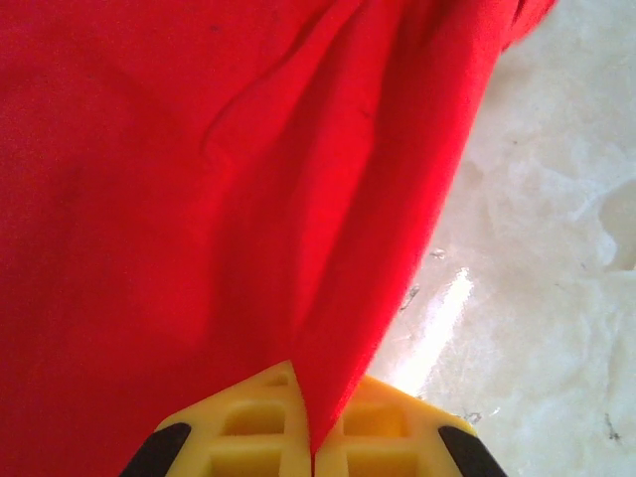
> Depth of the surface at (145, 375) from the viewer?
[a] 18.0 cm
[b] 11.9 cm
b
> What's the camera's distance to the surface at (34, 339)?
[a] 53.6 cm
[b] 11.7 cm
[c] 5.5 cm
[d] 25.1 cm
b
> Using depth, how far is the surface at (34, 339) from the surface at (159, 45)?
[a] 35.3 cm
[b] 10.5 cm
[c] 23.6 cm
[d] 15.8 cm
b
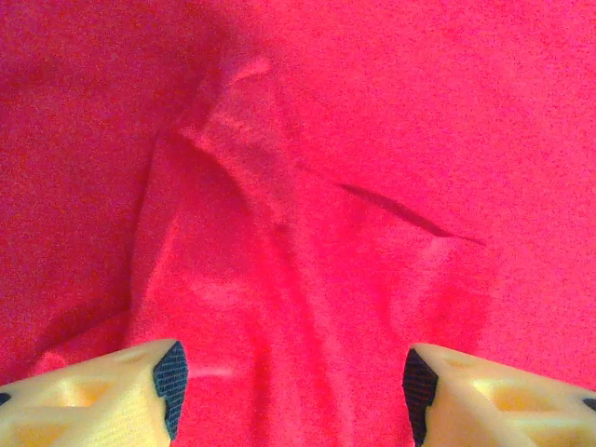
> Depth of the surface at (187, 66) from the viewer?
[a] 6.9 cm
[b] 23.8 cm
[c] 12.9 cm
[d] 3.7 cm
c
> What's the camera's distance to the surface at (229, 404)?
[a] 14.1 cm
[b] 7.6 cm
a
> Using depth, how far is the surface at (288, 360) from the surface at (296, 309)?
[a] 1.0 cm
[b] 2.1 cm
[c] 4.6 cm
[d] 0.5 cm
b
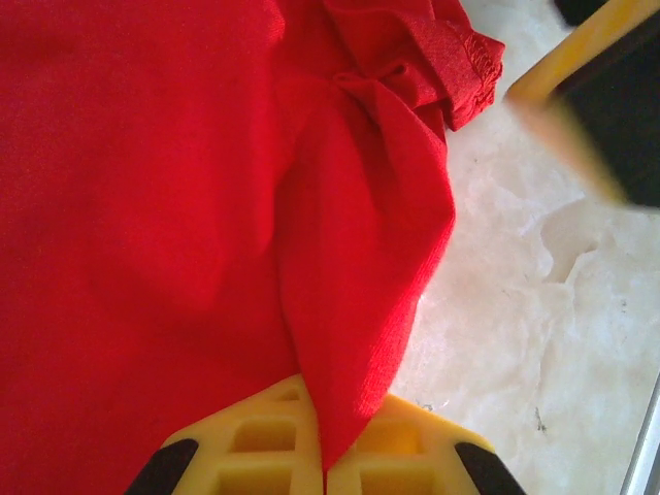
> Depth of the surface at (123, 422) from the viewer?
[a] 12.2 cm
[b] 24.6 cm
a
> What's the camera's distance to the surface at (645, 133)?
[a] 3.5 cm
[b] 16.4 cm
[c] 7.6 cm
c
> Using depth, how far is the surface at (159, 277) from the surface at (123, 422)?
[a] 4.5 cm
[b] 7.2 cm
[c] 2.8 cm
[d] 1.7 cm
a
